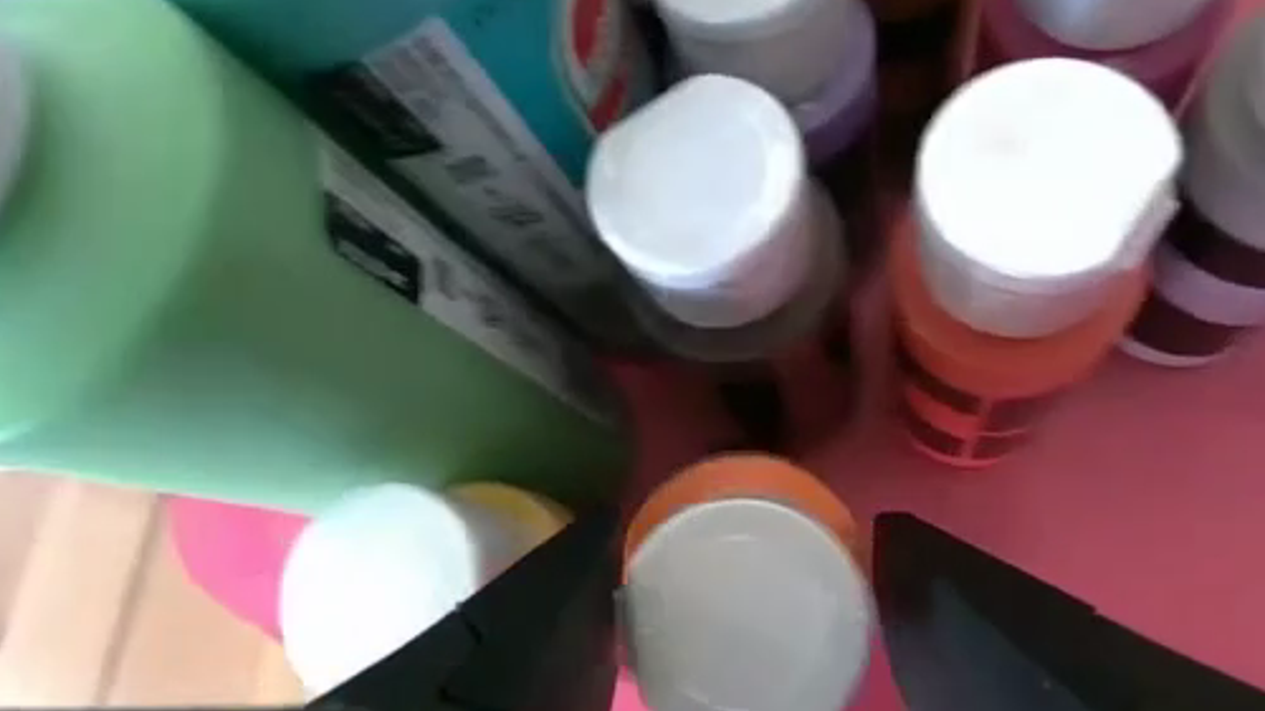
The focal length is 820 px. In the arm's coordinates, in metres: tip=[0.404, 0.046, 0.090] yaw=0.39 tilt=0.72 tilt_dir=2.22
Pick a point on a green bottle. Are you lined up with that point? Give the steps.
Green bottle: at (213, 292)
Spot straight below the gripper: (750, 542)
Error right in the image: about -0.041 m
Error up in the image: about 0.016 m
Image right, in the arm's axes = (cos(yaw), sin(yaw)) = (cos(0.39), sin(0.39)) = (0.925, 0.380)
Image up, in the arm's axes = (-sin(yaw), cos(yaw)) = (-0.380, 0.925)
Move = error right * image right + error up * image up = -0.041 * (0.925, 0.380) + 0.016 * (-0.380, 0.925) = (-0.044, -0.001) m
New position = tip + move = (0.404, 0.046) + (-0.044, -0.001) = (0.360, 0.045) m
Length of the move = sqrt((-0.044)^2 + (-0.001)^2) = 0.044 m
Lined up (within 0.02 m)? 0.044 >= 0.02, so no
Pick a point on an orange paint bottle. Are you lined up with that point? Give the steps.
Orange paint bottle: at (742, 608)
Spot straight below the gripper: (750, 542)
Error right in the image: about 0.001 m
Error up in the image: about -0.010 m
Image right, in the arm's axes = (cos(yaw), sin(yaw)) = (cos(0.39), sin(0.39)) = (0.925, 0.380)
Image up, in the arm's axes = (-sin(yaw), cos(yaw)) = (-0.380, 0.925)
Move = error right * image right + error up * image up = 0.001 * (0.925, 0.380) + (-0.010) * (-0.380, 0.925) = (0.005, -0.009) m
New position = tip + move = (0.404, 0.046) + (0.005, -0.009) = (0.409, 0.037) m
Length of the move = sqrt(0.005^2 + (-0.009)^2) = 0.010 m
Lined up (within 0.02 m)? 0.010 < 0.02, so yes
